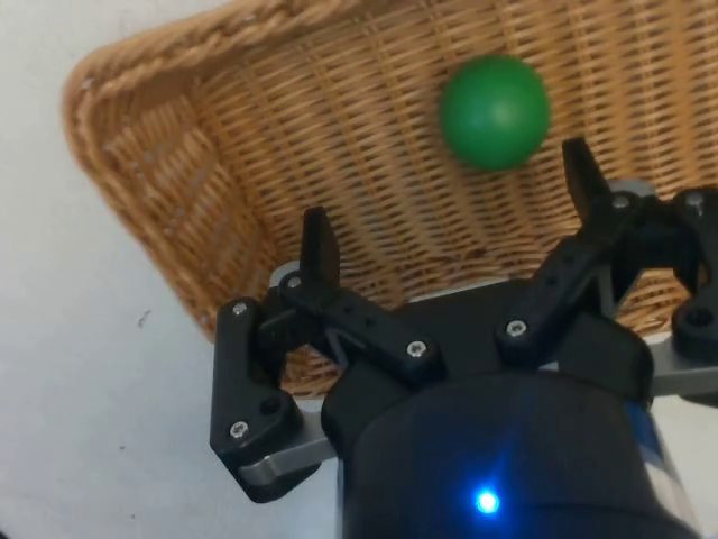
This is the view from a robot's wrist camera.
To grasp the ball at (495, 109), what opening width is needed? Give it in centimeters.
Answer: Approx. 4.2 centimeters.
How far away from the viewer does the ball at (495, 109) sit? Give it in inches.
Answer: Approx. 10.2 inches.
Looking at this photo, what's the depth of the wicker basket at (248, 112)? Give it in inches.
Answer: Approx. 11.8 inches.
